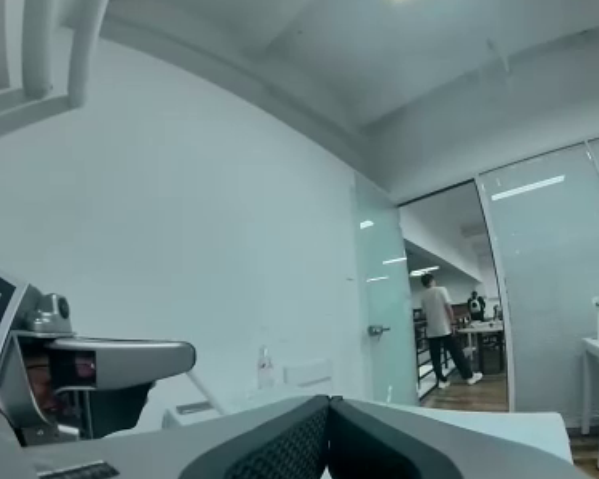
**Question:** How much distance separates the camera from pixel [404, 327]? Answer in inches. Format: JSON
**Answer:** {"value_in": 77.7}

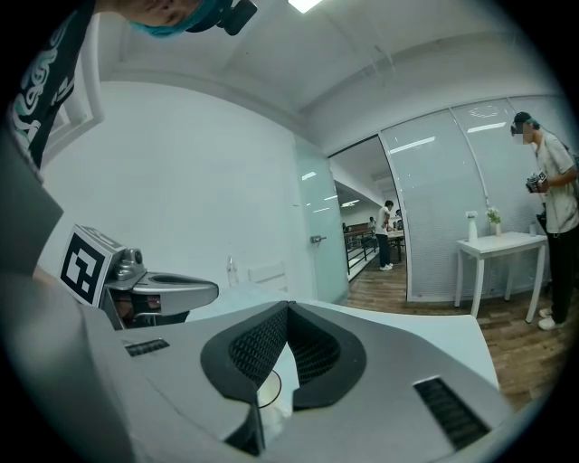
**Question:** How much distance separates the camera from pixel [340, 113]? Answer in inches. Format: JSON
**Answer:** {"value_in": 70.7}

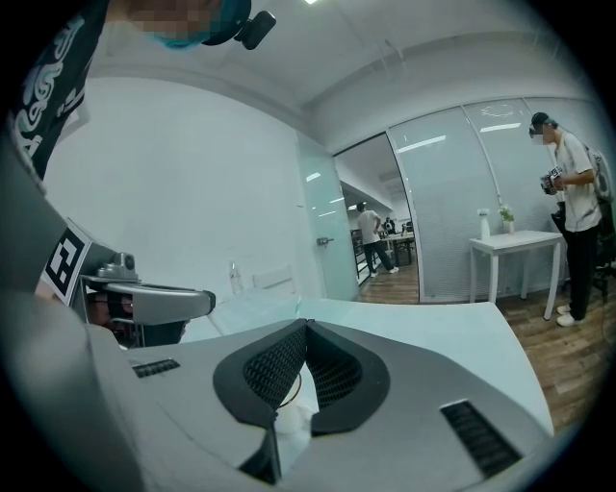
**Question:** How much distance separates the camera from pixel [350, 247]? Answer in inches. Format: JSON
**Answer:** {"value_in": 80.2}

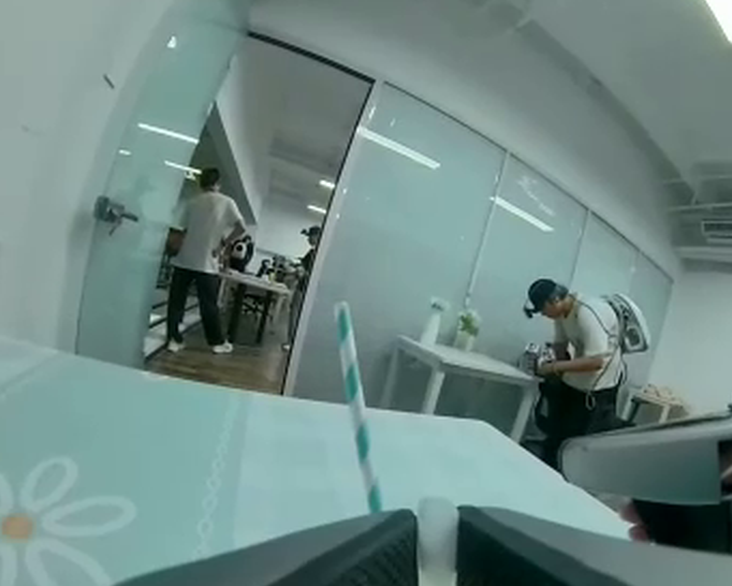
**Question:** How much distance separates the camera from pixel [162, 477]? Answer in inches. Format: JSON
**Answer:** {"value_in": 8.9}

